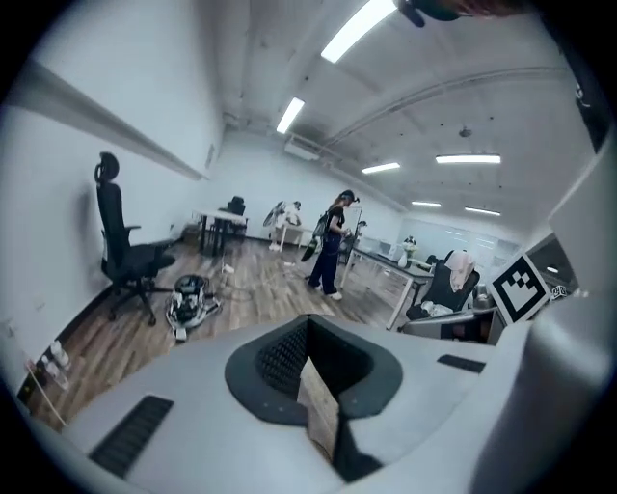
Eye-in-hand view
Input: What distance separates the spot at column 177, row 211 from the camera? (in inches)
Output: Around 88.9 inches.
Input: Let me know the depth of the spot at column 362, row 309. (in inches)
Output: The spot at column 362, row 309 sits about 77.3 inches away.
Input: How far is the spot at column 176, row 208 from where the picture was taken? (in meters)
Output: Maybe 2.186 meters.
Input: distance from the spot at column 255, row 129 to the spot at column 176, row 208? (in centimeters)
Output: Around 311.5 centimeters.
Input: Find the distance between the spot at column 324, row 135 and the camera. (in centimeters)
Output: Estimated at 359.4 centimeters.
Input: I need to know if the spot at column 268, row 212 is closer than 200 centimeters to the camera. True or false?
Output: false
